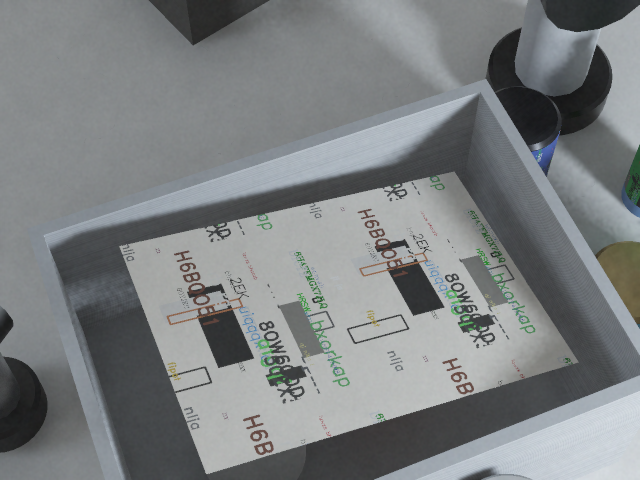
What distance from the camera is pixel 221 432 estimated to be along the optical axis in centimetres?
77.6

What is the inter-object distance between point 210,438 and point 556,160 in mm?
514

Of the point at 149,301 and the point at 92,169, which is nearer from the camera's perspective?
the point at 149,301

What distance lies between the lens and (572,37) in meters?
1.044

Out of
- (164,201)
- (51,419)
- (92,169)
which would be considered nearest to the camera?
(164,201)

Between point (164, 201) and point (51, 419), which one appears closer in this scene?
point (164, 201)

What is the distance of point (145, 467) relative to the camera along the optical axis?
37.54 inches

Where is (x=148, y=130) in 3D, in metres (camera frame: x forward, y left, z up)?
(1.142, 0.174, 0.111)

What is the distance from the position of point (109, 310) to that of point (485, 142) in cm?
36.6

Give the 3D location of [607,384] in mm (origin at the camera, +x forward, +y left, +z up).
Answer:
(896, -229, -115)

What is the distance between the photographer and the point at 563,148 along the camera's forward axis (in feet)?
3.699

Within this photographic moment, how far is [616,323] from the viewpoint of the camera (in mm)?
842

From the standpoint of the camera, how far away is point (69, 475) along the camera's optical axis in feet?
3.128

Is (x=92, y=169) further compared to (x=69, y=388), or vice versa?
(x=92, y=169)

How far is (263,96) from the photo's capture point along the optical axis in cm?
116.4

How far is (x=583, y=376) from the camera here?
0.939 m

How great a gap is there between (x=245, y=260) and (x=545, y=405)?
0.303 m

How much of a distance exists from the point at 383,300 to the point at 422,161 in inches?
7.27

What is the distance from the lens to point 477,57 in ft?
3.903

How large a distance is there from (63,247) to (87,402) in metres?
0.152

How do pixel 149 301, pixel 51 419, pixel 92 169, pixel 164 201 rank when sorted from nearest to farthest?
1. pixel 149 301
2. pixel 164 201
3. pixel 51 419
4. pixel 92 169

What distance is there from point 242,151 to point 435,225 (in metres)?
0.275

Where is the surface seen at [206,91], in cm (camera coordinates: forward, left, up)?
(116.8, 11.8, 15.4)
